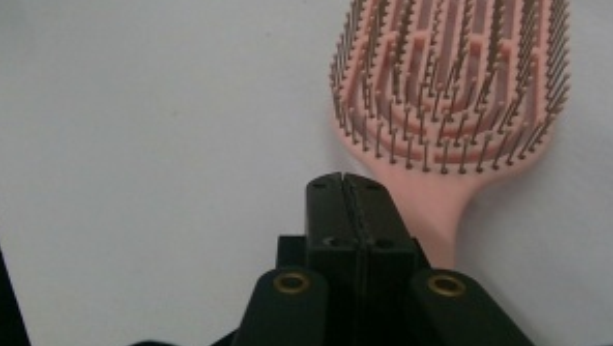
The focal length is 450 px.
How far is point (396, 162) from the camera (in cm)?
12.3
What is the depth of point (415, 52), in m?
0.150
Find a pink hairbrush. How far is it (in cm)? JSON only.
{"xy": [452, 77], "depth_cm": 14.3}
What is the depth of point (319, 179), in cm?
11.7
